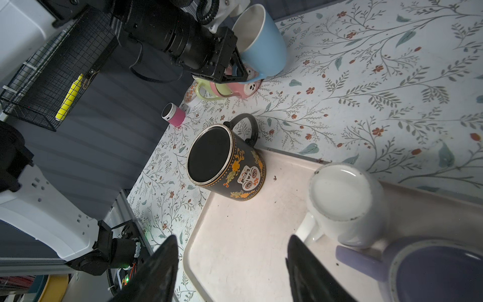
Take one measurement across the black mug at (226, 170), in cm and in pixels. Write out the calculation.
True size: about 12.2 cm
Edges: (218, 124), (231, 198)
Size in the image = sqrt((231 - 218)^2 + (198 - 124)^2) = 75 px
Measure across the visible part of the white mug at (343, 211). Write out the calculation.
True size: about 7.1 cm
Edges: (340, 243), (349, 164)
Size in the image = sqrt((349 - 340)^2 + (243 - 164)^2) = 80 px
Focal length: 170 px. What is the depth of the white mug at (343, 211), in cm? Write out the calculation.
Depth = focal length * true size / size in the image = 170 * 7.1 / 80 = 15.1 cm
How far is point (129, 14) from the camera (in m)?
0.18
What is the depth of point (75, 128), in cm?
55.2
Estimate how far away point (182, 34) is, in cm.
21.7
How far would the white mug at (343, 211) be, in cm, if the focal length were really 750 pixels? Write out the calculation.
Depth = focal length * true size / size in the image = 750 * 7.1 / 80 = 66.6 cm
